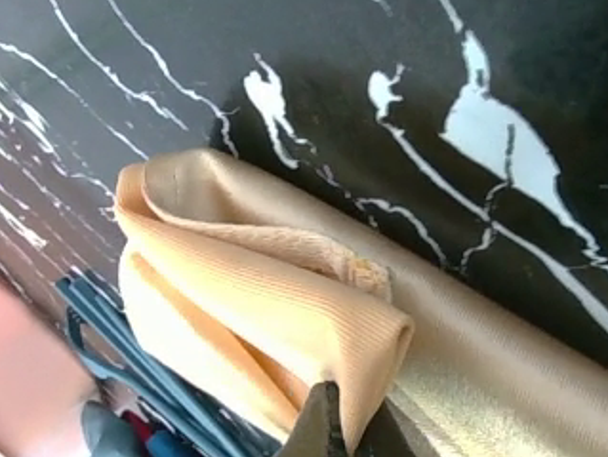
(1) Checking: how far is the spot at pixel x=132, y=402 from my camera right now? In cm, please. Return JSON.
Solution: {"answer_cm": 56.0}
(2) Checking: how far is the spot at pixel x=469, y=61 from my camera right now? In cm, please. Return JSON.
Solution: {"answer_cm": 9.5}
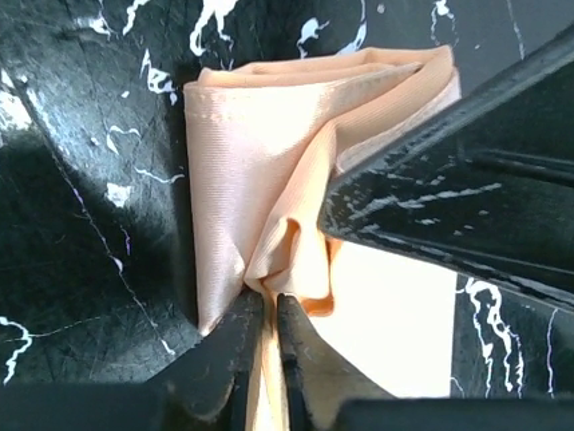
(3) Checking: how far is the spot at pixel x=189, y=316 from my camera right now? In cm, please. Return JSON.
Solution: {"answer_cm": 15.1}
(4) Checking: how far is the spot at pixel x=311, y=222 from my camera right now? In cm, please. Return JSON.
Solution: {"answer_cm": 12.9}
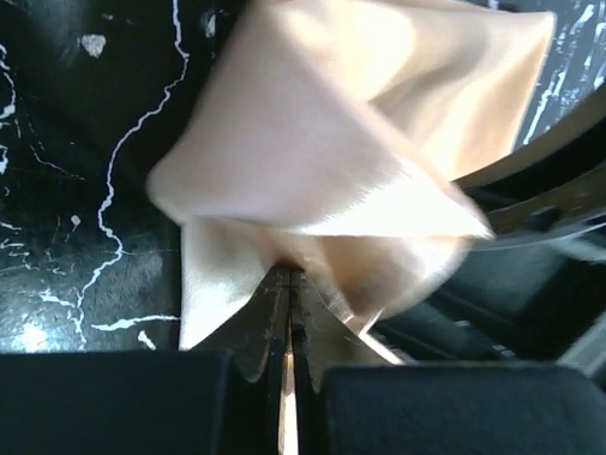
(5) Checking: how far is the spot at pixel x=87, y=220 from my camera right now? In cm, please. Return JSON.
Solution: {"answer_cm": 10.9}
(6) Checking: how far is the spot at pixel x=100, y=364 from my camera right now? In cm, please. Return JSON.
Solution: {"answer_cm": 3.4}
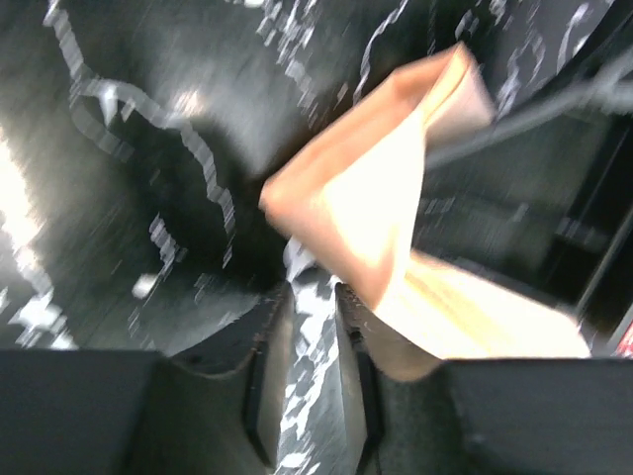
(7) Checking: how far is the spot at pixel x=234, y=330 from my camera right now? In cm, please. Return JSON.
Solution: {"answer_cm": 9.4}
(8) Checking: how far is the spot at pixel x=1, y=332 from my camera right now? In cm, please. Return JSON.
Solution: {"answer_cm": 11.5}
